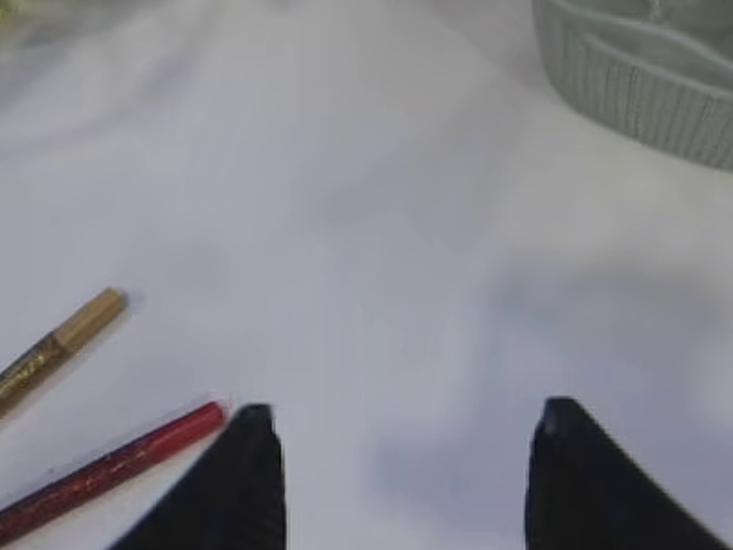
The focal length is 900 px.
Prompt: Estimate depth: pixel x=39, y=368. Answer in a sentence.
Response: It's about 0.425 meters away.

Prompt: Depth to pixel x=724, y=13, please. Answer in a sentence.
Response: I'd say 0.431 meters.

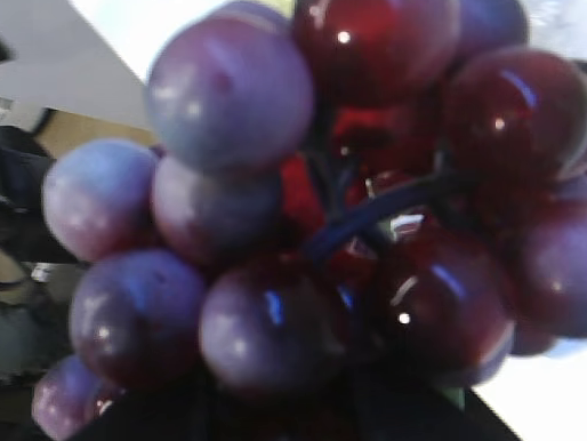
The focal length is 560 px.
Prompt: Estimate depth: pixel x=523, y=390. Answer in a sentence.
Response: It's about 0.331 meters away.

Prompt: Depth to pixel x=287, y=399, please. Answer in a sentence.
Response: I'd say 0.079 meters.

